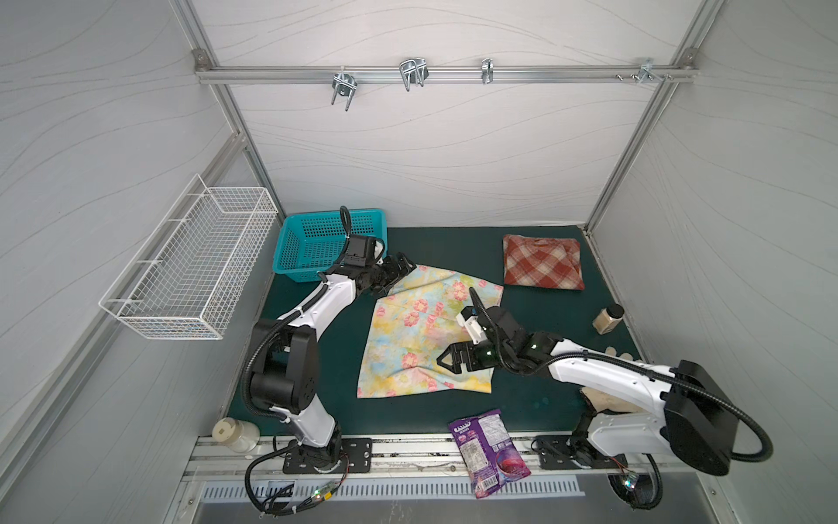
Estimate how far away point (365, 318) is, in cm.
98.5
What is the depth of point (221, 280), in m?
0.601
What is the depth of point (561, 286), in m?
1.050
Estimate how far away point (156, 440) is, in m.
0.655
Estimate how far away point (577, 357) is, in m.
0.552
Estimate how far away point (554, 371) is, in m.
0.568
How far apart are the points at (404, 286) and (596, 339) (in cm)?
61.6
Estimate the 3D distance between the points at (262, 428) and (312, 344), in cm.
49.0
